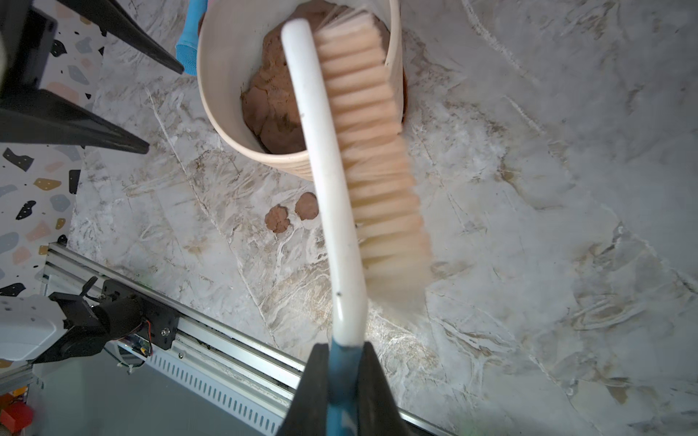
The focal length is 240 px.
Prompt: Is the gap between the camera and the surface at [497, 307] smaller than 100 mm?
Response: No

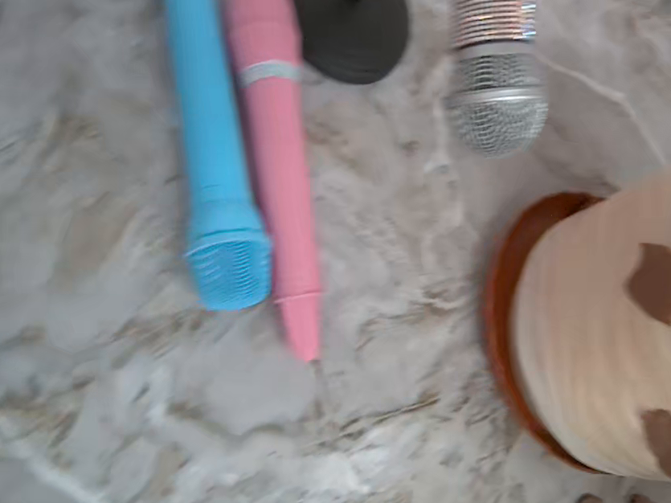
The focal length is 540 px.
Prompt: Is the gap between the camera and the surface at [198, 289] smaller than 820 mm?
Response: Yes

